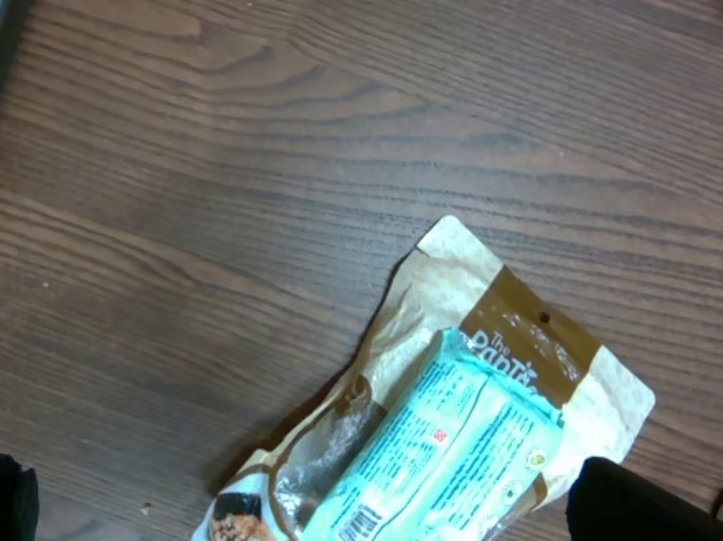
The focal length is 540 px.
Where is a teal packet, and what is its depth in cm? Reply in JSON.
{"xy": [456, 454], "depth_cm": 25.2}
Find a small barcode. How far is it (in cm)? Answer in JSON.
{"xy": [360, 526], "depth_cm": 25.6}
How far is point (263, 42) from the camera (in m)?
0.292
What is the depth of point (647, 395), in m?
0.293
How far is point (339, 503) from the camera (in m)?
0.258
